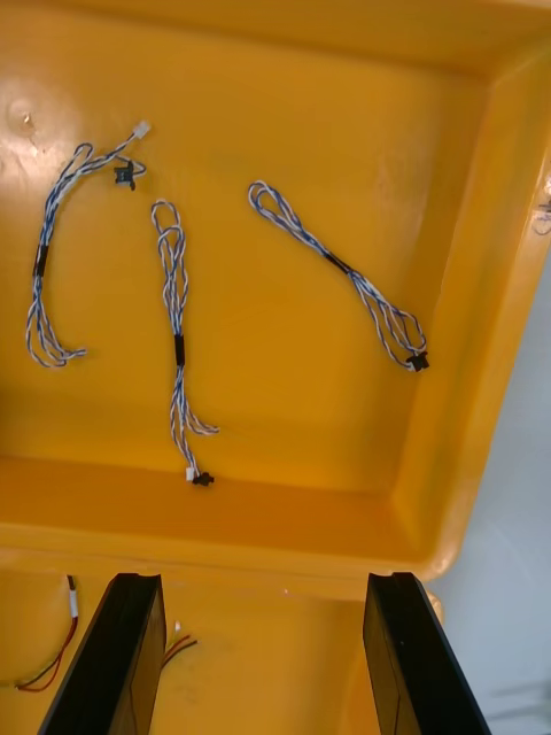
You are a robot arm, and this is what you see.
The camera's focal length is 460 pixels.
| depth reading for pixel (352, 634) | 359 millimeters |
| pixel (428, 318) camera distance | 288 millimeters |
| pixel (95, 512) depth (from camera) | 268 millimeters |
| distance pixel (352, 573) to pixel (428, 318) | 162 millimeters |
